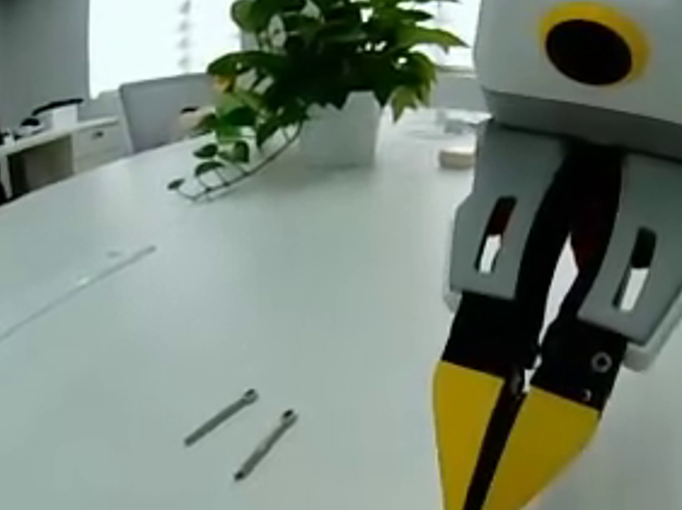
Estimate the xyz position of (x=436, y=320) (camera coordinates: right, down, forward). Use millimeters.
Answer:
(66, 45, 349)

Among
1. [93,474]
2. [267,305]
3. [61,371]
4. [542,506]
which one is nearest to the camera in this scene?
[542,506]

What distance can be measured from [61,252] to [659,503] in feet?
2.037

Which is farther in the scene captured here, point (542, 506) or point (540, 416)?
point (542, 506)

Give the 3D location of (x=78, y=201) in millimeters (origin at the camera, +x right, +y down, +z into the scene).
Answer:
(-450, -105, 793)

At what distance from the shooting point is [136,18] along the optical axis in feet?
10.741

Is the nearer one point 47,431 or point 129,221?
point 47,431

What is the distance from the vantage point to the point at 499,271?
0.145 meters

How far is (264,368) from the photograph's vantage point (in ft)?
1.001

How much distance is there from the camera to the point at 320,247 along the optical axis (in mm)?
495

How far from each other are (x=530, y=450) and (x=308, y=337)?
22.9cm

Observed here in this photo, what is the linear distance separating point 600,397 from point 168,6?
12.174 feet

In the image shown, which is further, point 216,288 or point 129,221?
point 129,221

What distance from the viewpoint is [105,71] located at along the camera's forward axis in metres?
3.563

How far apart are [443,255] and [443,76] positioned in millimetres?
2071

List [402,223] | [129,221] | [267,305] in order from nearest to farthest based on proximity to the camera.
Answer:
[267,305] → [402,223] → [129,221]

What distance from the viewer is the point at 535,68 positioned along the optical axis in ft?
0.408

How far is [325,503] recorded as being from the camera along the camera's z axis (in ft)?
0.662

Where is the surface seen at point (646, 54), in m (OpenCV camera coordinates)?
(0.069, -0.052, 0.100)

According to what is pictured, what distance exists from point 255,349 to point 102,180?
788 mm

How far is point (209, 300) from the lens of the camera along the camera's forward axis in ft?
1.308

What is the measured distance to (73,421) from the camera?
0.262 meters

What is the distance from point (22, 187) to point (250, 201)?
334.6cm
